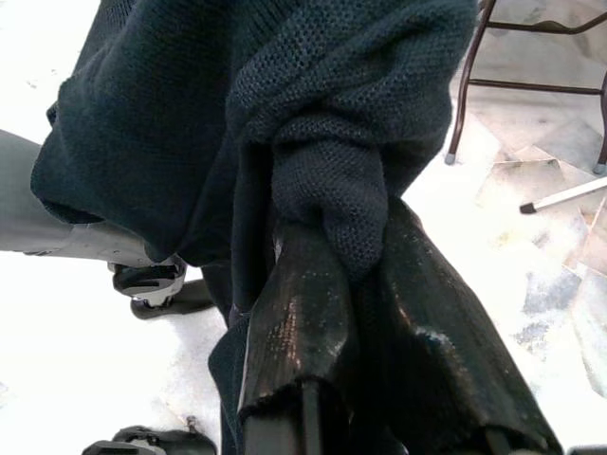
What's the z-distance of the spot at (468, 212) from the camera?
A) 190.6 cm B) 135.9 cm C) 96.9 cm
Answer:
C) 96.9 cm
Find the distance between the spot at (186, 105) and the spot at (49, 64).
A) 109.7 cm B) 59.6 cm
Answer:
A) 109.7 cm
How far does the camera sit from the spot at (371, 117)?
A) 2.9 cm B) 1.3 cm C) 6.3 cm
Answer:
C) 6.3 cm
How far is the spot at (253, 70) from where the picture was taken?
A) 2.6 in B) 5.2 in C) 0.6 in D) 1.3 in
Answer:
A) 2.6 in
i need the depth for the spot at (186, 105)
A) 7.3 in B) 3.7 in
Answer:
B) 3.7 in
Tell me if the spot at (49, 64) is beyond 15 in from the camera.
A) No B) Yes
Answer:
B) Yes
